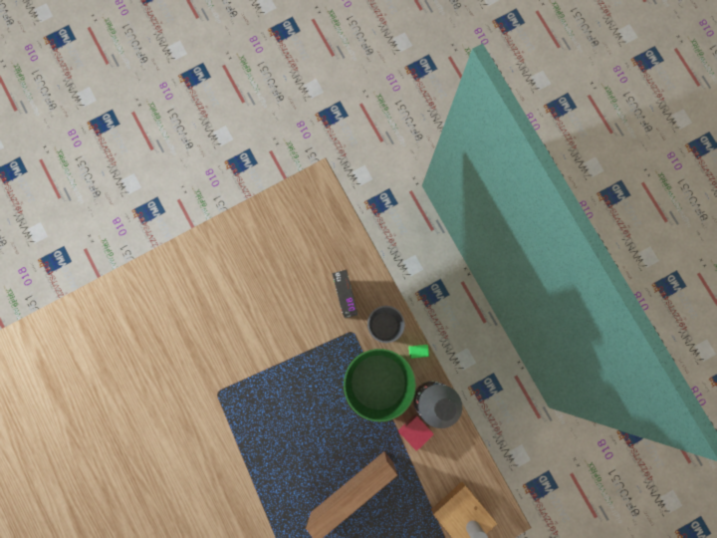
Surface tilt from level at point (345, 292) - 0°
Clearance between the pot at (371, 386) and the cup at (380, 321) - 0.4 inches
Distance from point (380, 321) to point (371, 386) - 4.3 inches
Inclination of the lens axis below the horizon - 83°
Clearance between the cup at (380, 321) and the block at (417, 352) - 1.1 inches
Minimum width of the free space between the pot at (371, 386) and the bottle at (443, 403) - 0.3 inches
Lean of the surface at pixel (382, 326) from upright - 90°
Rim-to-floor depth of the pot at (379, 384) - 2.9 inches
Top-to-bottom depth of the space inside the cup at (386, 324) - 2.6 inches
